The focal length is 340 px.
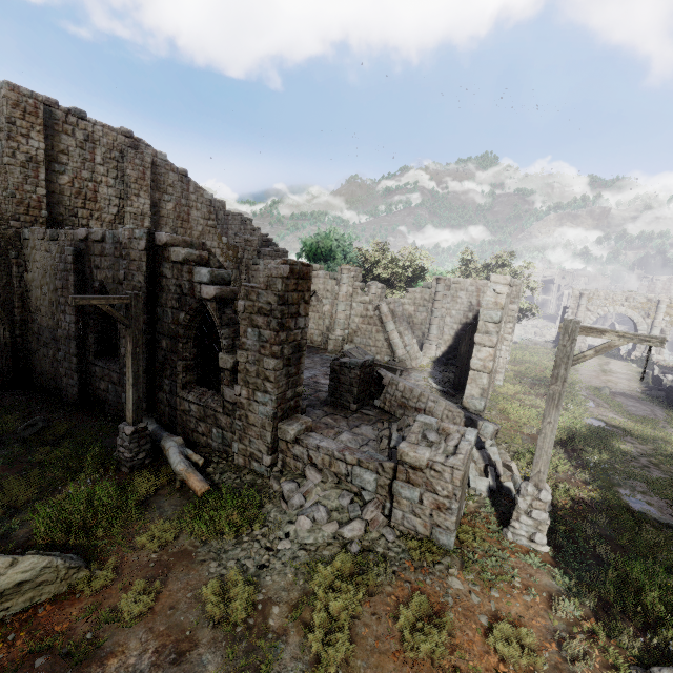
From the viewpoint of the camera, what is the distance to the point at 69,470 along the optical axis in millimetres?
9102

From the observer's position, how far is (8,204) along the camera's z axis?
587 inches

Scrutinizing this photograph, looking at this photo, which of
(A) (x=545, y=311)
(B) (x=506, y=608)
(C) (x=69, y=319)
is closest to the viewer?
(B) (x=506, y=608)

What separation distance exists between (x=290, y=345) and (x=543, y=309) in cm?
7653

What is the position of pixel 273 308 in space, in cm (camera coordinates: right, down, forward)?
(-155, -69, 834)

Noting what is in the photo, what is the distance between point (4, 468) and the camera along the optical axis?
9.15 m

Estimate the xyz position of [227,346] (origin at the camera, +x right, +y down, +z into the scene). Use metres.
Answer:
(-3.19, 0.29, 9.85)

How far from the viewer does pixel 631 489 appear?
9.48 meters

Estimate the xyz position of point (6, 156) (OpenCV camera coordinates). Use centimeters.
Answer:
(-1430, -782, 1459)

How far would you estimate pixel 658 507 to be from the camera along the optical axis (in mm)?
8703

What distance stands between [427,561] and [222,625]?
146 inches

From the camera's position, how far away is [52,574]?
17.8ft

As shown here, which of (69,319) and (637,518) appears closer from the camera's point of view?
(637,518)

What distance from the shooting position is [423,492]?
692 centimetres

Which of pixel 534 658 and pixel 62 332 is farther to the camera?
pixel 62 332

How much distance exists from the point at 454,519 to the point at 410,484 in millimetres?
1032

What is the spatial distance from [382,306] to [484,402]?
10766mm

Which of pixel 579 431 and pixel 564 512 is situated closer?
pixel 564 512

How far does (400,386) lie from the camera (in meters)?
13.1

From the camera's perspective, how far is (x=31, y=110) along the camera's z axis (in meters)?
14.9

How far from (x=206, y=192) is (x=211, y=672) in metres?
25.2

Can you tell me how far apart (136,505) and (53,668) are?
3266 mm

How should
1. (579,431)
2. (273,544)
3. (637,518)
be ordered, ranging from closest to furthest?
(273,544)
(637,518)
(579,431)
